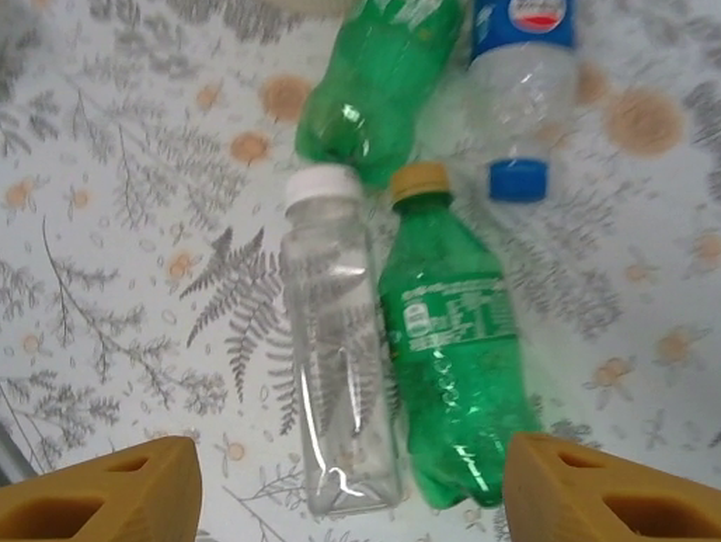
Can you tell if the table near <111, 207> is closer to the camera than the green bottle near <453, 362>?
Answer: No.
